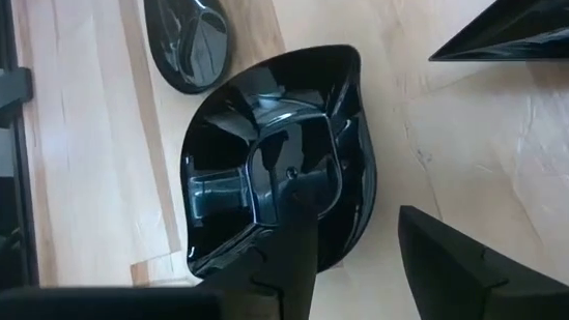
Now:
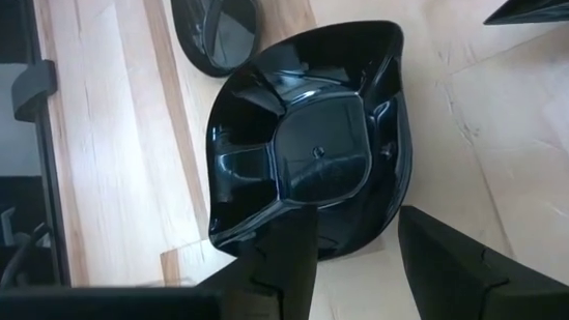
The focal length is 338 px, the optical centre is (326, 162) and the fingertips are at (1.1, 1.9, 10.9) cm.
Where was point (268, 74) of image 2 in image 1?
[248, 96]
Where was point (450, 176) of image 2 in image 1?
[406, 198]
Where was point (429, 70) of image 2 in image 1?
[388, 97]
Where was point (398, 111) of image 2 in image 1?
[359, 130]
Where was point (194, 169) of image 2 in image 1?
[166, 183]
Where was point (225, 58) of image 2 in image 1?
[198, 76]
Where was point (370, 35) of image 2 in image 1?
[334, 58]
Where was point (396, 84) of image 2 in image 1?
[356, 104]
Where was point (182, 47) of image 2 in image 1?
[156, 63]
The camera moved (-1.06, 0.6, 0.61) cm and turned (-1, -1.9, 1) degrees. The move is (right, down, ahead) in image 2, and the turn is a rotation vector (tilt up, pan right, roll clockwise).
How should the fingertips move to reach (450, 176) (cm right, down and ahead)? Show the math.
Match in image 1: (406, 198)
Lens distortion: small
With the camera's turn undone = (406, 198) rotated by (1, 1.9, -1) degrees = (418, 191)
Disparity in x = 418 − 450 = -32 px
Pixels from centre = 418 − 326 = 92 px
Depth = (focal length × move right − pixels from centre × move ahead) / disparity = (338 × (-1.06) − 92 × 0.61) / (-32) = (-358.28 − 56.12) / (-32) = -414.4 / (-32) = 12.9 cm
Right of the camera = (x − centre x) × depth / focal length = (450 − 326) × 12.9 / 338 = 4.7 cm
Down from the camera = (y − centre y) × depth / focal length = (176 − 162) × 12.9 / 338 = 0.5 cm
From the fingertips = (right, down, depth) − fingertips = (4.7, 0.5, 12.9) − (1.1, 1.9, 10.9) = (3.6, -1.4, 2.0) cm
Between the fingers? no
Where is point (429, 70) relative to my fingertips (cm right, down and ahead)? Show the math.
Match in image 1: (388, 97)
Lens distortion: small
With the camera's turn undone = (388, 97) rotated by (1, 1.9, -1) degrees = (399, 89)
Disparity in x = 399 − 429 = -30 px
Pixels from centre = 399 − 326 = 73 px
Depth = (focal length × move right − pixels from centre × move ahead) / disparity = (338 × (-1.06) − 73 × 0.61) / (-30) = (-358.28 − 44.53) / (-30) = -402.81 / (-30) = 13.4 cm
Right of the camera = (x − centre x) × depth / focal length = (429 − 326) × 13.4 / 338 = 4.1 cm
Down from the camera = (y − centre y) × depth / focal length = (70 − 162) × 13.4 / 338 = -3.6 cm
From the fingertips = (right, down, depth) − fingertips = (4.1, -3.6, 13.4) − (1.1, 1.9, 10.9) = (3.0, -5.5, 2.5) cm
Between the fingers? no
